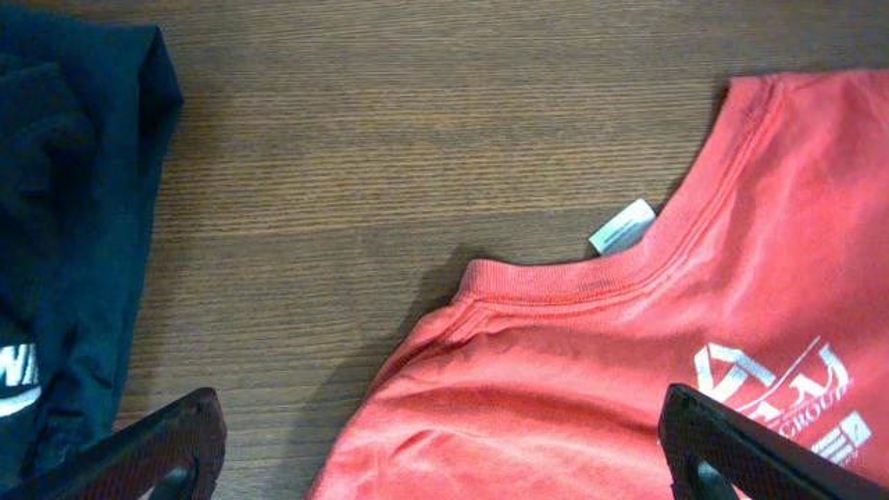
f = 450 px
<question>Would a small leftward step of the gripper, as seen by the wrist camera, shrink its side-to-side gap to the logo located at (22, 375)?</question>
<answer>yes</answer>
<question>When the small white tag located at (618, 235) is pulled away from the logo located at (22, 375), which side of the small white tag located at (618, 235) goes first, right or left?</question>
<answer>right</answer>
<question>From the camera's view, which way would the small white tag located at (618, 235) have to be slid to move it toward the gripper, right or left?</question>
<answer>left</answer>
